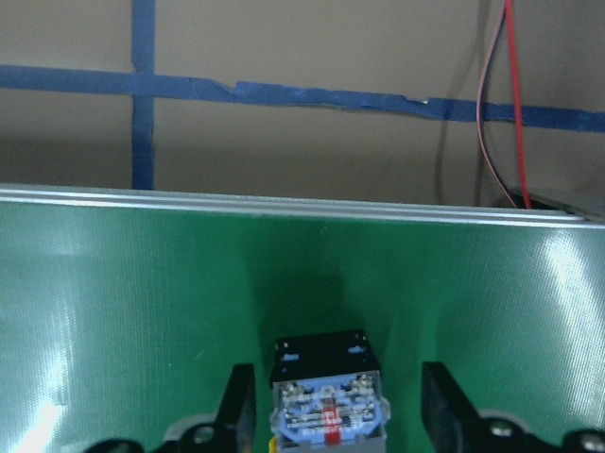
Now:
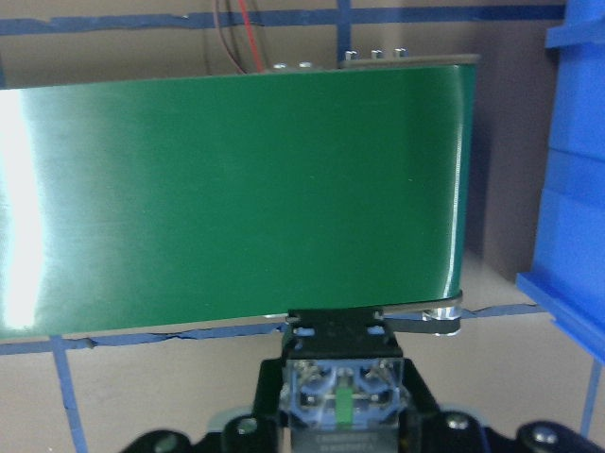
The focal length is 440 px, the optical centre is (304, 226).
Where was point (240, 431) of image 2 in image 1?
on the gripper
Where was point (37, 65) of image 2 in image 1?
[203, 144]
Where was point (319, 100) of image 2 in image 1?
out of view
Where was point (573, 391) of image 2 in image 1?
out of view
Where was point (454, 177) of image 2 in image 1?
out of view
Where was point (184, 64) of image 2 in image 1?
[407, 165]
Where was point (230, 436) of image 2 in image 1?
on the gripper
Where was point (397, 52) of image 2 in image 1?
out of view
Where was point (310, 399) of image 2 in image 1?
moved
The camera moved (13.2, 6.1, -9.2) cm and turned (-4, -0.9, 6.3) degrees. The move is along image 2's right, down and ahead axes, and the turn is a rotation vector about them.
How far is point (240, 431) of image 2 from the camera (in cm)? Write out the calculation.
Match in image 1: it moves with the camera, so can't triangulate
Depth ~ 10.9 cm
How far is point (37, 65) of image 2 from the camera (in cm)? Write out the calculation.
Match in image 1: (203, 144)
Lens distortion: small
With the camera's turn undone = (203, 144) rotated by (4, 0.9, -6.3) degrees = (199, 124)
Parallax in x = 199 - 37 = 162 px
Pixels from centre = 199 - 304 = -105 px
Depth = (focal length * move right - pixels from centre * move ahead) / parallax = (440 * 13.2 - (-105) * (-9.2)) / 162 = (5808 - 966) / 162 = 4842 / 162 = 29.9 cm
